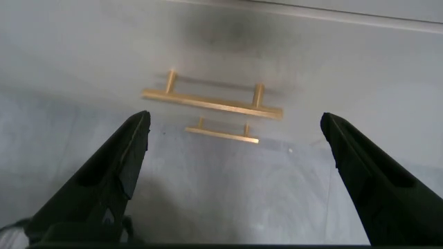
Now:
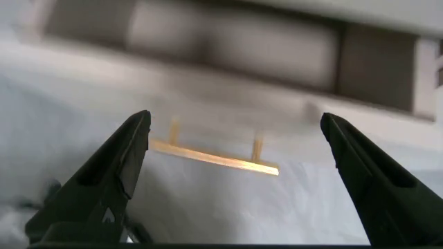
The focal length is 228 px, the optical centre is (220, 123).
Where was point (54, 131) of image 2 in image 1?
[61, 144]
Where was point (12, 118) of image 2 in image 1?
[22, 134]
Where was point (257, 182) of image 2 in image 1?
[267, 191]
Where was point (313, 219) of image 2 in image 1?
[328, 230]
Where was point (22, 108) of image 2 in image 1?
[31, 123]
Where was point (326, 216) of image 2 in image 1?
[343, 227]
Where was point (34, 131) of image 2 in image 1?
[42, 145]
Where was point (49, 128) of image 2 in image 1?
[57, 142]
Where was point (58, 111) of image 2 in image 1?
[65, 124]
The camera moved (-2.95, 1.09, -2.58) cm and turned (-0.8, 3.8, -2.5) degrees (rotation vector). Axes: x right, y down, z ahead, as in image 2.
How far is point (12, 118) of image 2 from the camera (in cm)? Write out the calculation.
Same point in image 1: (22, 134)
Lens distortion: small
With the camera's turn undone = (22, 134) rotated by (0.8, -3.8, 2.5) degrees = (-6, 122)
Shift in x = -6 - 12 = -18 px
Pixels from centre = -6 - 220 = -226 px
Depth = (focal length · move right - pixels from centre · move ahead) / shift = (228 · (-2.95) - (-226) · (-2.58)) / (-18) = (-672.6 - 583.08) / (-18) = -1255.68 / (-18) = 69.8 cm
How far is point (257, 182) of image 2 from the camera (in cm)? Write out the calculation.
Same point in image 1: (267, 191)
Lens distortion: small
With the camera's turn undone = (267, 191) rotated by (0.8, -3.8, 2.5) degrees = (248, 188)
Shift in x = 248 - 257 = -9 px, too small to triangulate
Depth by eye ≈ 65.8 cm
